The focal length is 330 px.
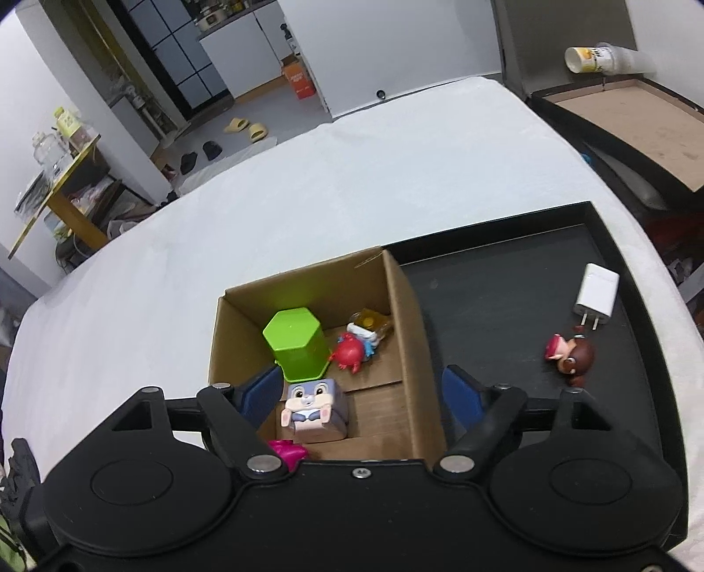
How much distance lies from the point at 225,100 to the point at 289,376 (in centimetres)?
322.9

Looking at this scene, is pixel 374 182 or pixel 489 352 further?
pixel 374 182

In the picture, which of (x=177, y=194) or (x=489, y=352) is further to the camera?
(x=177, y=194)

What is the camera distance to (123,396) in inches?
16.33

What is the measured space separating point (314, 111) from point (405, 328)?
1.930 m

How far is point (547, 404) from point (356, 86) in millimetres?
1686

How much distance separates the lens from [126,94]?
83.35 inches

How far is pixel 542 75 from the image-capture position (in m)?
0.548

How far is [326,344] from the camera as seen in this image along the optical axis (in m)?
0.309

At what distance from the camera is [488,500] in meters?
0.047

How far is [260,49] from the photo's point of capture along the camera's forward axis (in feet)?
6.536

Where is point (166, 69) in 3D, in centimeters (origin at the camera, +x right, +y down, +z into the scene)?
(-194.4, -224.0, 226.6)

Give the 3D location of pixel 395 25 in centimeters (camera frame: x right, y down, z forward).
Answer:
(15.1, -122.7, 112.4)

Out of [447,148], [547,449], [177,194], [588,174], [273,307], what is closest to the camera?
[547,449]

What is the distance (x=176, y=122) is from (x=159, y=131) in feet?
0.694

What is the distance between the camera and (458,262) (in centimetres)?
35.0

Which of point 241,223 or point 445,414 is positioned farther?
point 241,223

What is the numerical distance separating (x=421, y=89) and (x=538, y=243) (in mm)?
1467

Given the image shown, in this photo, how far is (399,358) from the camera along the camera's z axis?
0.989ft

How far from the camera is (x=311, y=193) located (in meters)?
0.509

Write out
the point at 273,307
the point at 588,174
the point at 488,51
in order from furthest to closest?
the point at 488,51, the point at 588,174, the point at 273,307

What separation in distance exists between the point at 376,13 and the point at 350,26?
0.136 metres

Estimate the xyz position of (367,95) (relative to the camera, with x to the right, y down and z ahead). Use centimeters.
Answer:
(2.5, -99.9, 143.7)
